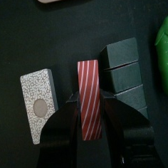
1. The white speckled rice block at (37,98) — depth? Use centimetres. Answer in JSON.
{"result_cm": 14.3}
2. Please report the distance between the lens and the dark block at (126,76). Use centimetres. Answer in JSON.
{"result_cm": 13.0}
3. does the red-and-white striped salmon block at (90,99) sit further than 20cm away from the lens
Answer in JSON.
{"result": false}
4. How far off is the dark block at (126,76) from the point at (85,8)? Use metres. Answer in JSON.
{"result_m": 0.096}
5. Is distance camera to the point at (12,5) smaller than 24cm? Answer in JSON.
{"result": true}
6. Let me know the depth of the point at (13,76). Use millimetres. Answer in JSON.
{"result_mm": 159}
